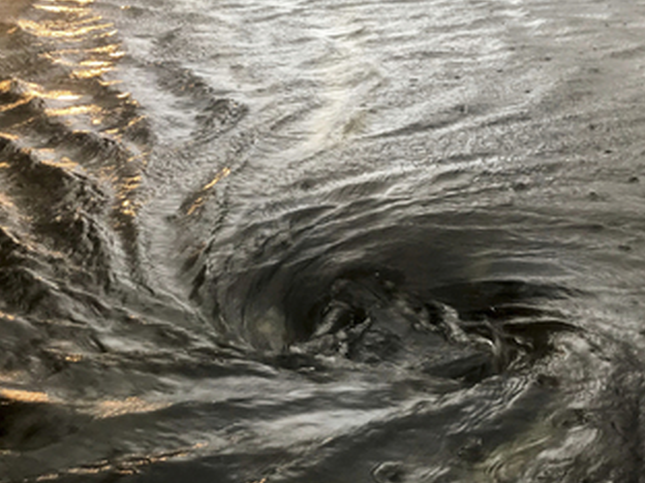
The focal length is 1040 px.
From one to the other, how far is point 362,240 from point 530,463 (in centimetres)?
101

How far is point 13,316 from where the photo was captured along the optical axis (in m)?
2.15

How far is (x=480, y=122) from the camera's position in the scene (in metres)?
3.50

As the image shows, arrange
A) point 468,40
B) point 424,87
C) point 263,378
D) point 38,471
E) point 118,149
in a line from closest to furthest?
point 38,471 → point 263,378 → point 118,149 → point 424,87 → point 468,40

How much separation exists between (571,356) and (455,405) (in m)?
0.29

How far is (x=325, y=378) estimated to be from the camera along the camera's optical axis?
192 cm

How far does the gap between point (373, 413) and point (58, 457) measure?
0.52m

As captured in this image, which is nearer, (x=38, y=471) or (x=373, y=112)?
(x=38, y=471)

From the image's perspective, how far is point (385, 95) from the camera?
3931mm

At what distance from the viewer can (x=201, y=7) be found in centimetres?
614

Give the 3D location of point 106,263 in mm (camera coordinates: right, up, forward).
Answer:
(-504, -49, 2434)

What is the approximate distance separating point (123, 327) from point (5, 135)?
1587mm

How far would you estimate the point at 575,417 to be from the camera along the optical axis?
174cm

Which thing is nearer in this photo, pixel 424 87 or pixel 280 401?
pixel 280 401

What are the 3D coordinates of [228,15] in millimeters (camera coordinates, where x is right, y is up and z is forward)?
(-538, 1293, 5862)

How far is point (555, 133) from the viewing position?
3.33 metres

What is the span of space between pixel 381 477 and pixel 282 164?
168 centimetres

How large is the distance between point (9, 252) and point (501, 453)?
1.35 meters

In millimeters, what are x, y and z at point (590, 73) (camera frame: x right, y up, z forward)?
(1065, 671, 4082)

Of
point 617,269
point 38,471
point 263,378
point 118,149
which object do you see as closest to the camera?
point 38,471

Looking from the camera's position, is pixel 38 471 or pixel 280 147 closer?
pixel 38 471

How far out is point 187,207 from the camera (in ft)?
9.22

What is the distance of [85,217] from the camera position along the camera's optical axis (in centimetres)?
272
